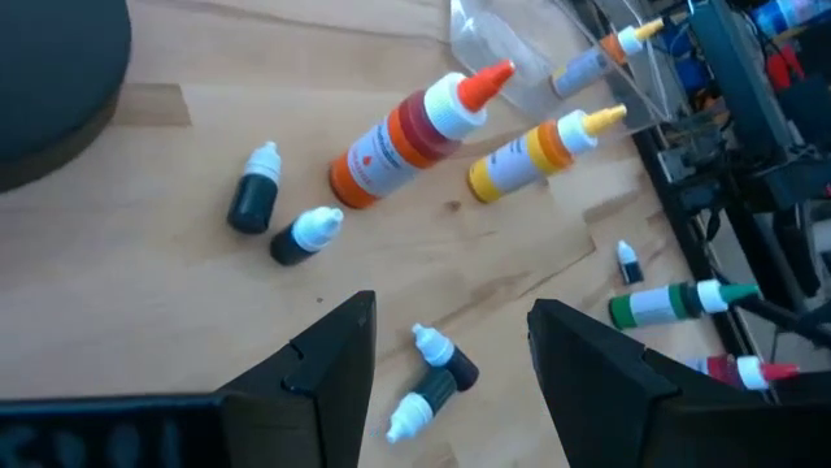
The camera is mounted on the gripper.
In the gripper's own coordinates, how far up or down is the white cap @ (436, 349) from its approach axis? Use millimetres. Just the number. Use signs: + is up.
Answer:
-86
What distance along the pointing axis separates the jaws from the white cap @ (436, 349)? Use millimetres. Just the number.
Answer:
108
